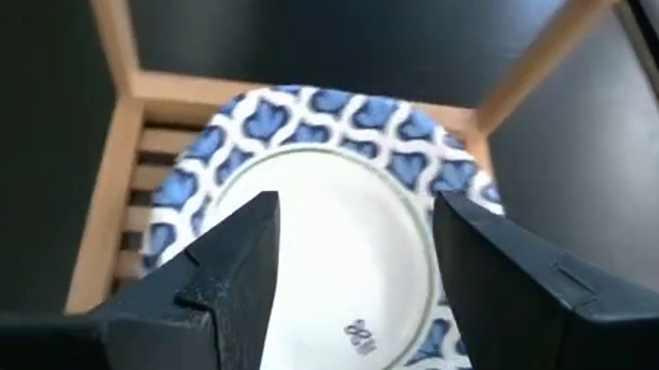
Query: Does the ray from the fingers go within 1.9 inches of the top large bowl @ [326, 240]? Format: JSON
Result: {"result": false}
Query: What forward advance puts the fingertips level with the top large bowl @ [326, 240], in inches? Format: JSON
Result: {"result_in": 5.3}
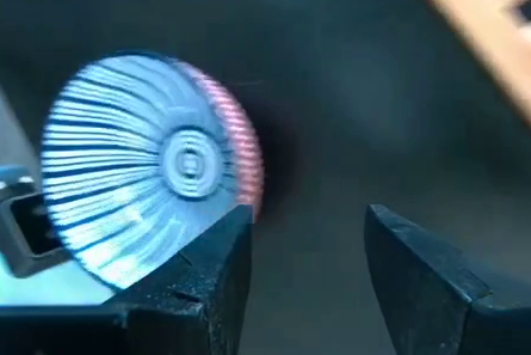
Query: What forward advance puts the fingertips level with the bowl @ [144, 167], in inches? Format: JSON
Result: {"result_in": 4.2}
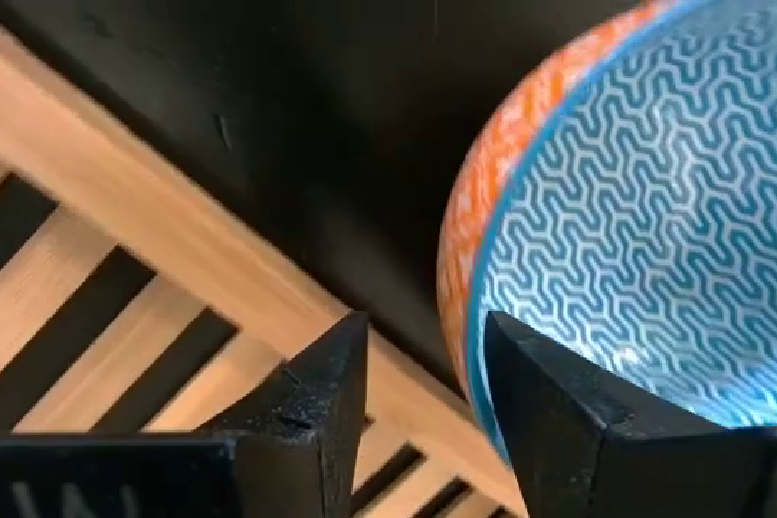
Query: What forward advance puts the fingertips level with the blue bowl @ [669, 216], in inches? Format: JSON
Result: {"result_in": 1.3}
